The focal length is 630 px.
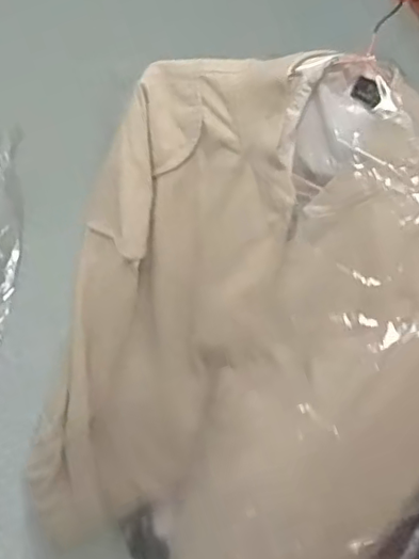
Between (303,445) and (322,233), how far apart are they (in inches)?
8.59

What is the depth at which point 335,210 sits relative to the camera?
0.604 m

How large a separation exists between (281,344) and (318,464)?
0.123 metres

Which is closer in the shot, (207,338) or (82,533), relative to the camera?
(207,338)

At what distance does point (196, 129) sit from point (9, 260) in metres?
0.616

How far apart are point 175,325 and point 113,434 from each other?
0.601 ft

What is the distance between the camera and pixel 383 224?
1.894 feet

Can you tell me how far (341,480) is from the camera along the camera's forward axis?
2.222 ft

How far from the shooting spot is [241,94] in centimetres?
57.9

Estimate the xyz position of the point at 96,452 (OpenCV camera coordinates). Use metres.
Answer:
(-0.141, 0.208, 0.804)

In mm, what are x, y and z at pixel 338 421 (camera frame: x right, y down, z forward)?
(125, 136, 666)

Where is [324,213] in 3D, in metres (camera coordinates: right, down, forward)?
(0.109, -0.065, 0.609)

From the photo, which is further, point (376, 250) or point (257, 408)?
point (257, 408)

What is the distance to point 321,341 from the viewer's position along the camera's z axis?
0.654 meters

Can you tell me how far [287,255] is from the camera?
635 millimetres

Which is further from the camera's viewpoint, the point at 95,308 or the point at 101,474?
the point at 101,474

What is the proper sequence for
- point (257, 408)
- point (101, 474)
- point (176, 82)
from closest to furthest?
point (176, 82) → point (257, 408) → point (101, 474)

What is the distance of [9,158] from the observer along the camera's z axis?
1181 millimetres

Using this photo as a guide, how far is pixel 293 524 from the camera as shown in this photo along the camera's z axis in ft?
2.279

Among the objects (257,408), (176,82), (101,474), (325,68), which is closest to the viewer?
(325,68)

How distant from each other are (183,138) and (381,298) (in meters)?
0.242

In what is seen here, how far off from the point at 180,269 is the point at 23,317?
1.790 ft

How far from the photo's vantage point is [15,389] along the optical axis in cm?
109.5
